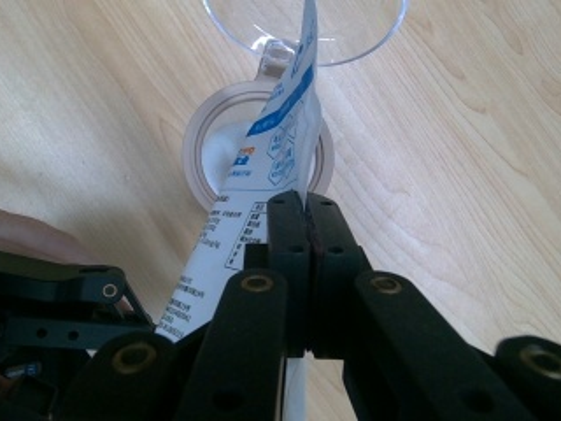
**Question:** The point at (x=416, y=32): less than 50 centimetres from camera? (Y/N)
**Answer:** Y

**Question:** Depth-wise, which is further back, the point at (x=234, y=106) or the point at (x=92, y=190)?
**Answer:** point at (x=92, y=190)

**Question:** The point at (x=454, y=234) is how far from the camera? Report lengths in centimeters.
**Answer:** 31.4

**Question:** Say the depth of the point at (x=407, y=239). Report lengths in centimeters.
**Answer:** 30.8

